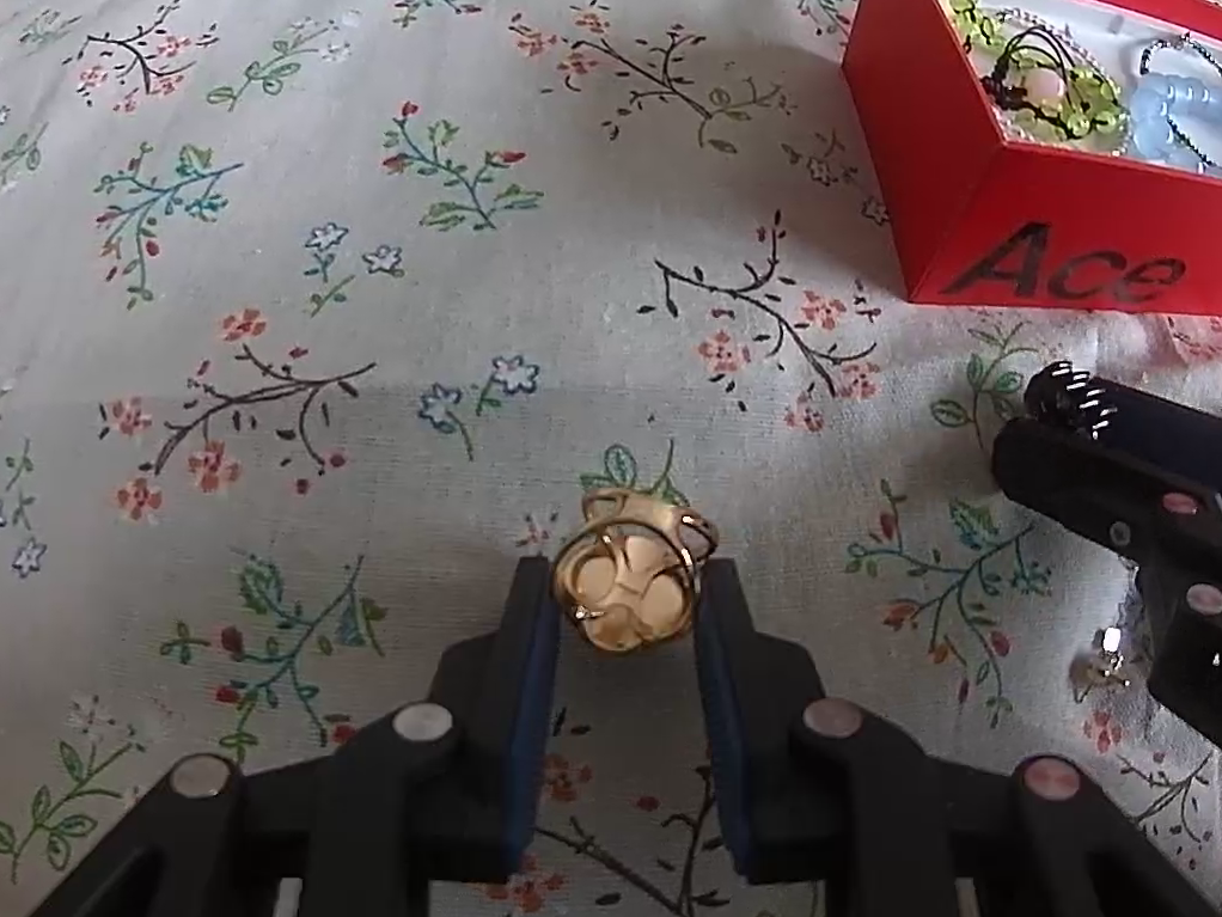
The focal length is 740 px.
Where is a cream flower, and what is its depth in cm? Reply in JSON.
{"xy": [628, 592], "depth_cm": 11.1}
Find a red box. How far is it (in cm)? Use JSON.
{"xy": [1134, 257], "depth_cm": 14.5}
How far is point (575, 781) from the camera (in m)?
0.110
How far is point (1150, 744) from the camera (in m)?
0.117
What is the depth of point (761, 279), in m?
0.161
